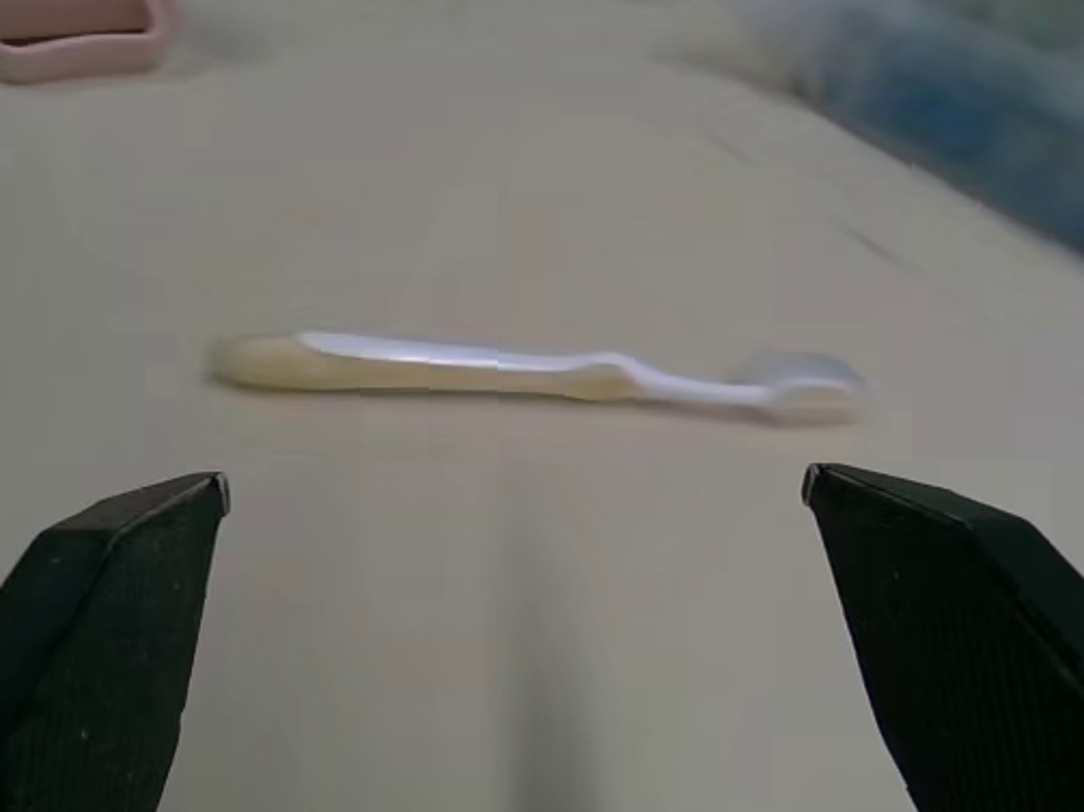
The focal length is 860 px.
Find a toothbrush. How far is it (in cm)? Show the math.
Pixel: (520, 369)
Endpoints: (210, 357), (862, 392)
Apparent size = sqrt((862 - 210)^2 + (392 - 357)^2) = 653 px
Actual size: about 18.7 cm
Distance = focal length * actual size / apparent size = 860 * 18.7 / 653 = 24.6 cm
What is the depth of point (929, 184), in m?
0.403
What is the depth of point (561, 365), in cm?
23.4
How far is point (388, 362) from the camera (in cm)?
22.3
